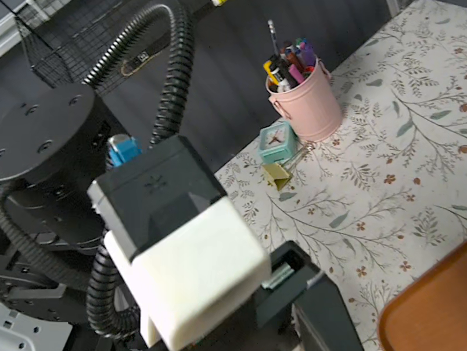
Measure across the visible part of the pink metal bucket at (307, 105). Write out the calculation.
True size: about 8.8 cm
Edges: (283, 116), (332, 93)
Size in the image = sqrt((332 - 283)^2 + (116 - 93)^2) = 54 px
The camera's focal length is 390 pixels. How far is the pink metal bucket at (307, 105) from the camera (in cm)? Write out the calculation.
Distance = focal length * true size / size in the image = 390 * 8.8 / 54 = 63.6 cm
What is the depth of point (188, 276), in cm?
9.7
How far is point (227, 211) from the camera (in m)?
0.106
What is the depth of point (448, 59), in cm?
64.5
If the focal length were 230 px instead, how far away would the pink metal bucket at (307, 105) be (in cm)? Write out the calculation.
Distance = focal length * true size / size in the image = 230 * 8.8 / 54 = 37.5 cm
